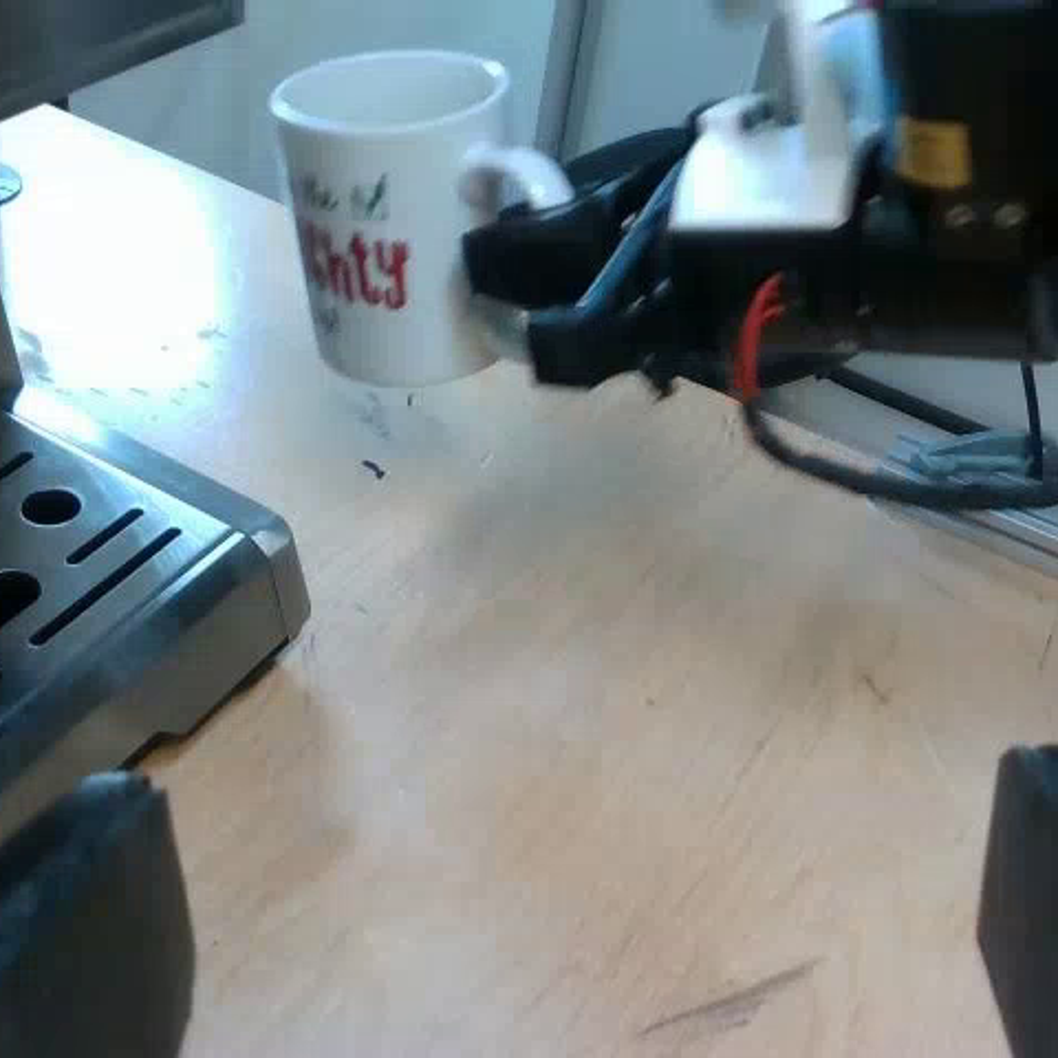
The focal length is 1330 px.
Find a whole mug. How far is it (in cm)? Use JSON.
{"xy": [391, 221], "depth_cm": 44.1}
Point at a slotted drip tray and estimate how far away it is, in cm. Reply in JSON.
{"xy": [71, 571], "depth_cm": 42.8}
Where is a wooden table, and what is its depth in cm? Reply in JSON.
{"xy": [662, 728], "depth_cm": 49.5}
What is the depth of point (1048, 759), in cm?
11.2
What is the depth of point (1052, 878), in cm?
10.6
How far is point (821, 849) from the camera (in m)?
0.465
